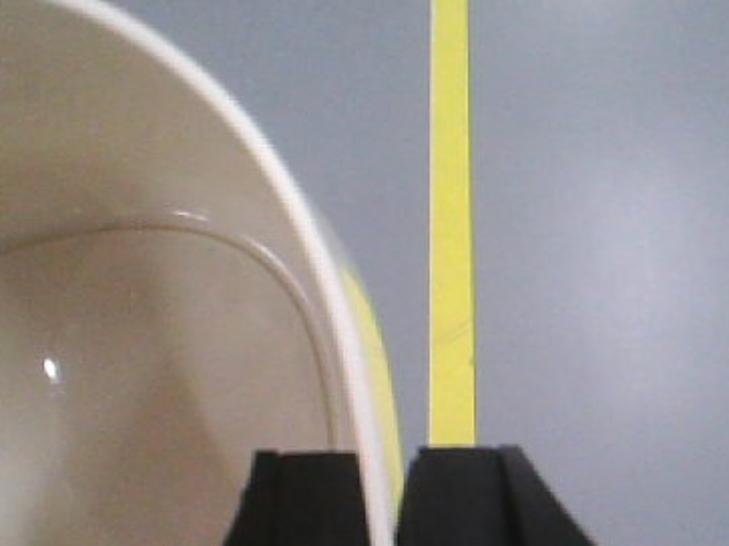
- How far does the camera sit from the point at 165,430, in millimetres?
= 216
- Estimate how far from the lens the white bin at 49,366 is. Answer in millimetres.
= 220
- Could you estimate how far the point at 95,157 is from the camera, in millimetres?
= 183
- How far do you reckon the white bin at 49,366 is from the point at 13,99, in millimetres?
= 72
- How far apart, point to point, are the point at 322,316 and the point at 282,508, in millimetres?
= 90
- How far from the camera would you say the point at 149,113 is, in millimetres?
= 165
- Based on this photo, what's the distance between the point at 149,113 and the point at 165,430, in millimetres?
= 80
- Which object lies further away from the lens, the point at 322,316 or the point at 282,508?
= point at 322,316
